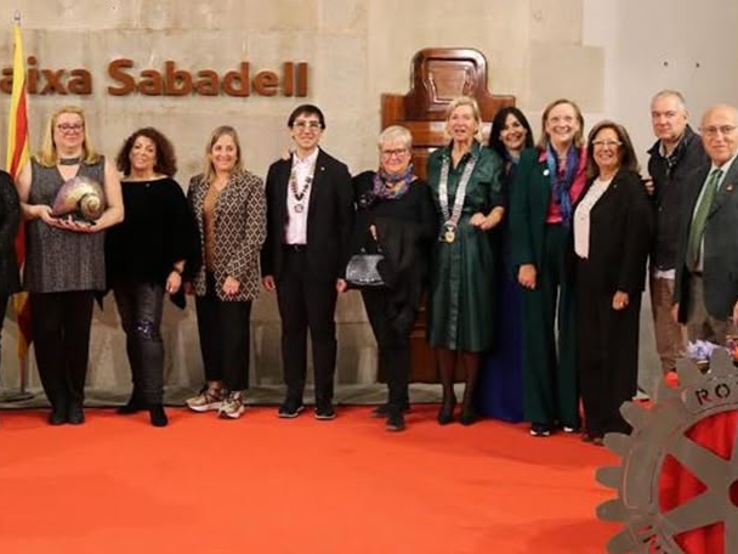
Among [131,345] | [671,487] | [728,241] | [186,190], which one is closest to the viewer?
[671,487]

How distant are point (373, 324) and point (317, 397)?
503 mm

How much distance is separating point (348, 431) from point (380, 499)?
1.34m

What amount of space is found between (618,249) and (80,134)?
2.68m

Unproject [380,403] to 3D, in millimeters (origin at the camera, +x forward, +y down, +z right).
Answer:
(7173, 709, 64)

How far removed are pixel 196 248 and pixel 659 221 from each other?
7.54ft

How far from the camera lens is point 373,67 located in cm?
770

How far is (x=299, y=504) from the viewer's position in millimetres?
4938

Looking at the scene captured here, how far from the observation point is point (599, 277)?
5968mm

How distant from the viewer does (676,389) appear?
11.8ft

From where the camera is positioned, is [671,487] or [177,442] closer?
[671,487]

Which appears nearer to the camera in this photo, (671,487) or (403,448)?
(671,487)

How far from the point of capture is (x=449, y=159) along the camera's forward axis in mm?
6447

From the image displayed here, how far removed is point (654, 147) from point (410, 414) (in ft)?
6.10

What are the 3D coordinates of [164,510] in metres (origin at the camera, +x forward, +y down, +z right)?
(4.83, 0.89, -0.78)

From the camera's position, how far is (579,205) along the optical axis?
6.08 meters

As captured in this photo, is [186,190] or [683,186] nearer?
[683,186]

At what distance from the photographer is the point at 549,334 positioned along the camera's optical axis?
641 cm

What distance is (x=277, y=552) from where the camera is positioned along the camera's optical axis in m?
4.31

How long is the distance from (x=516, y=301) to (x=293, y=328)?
116 cm

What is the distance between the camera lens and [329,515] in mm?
4792

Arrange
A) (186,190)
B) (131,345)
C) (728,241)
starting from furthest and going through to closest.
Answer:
(186,190), (131,345), (728,241)

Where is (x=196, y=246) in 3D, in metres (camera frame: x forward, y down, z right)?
(6.54, -0.16, -0.89)
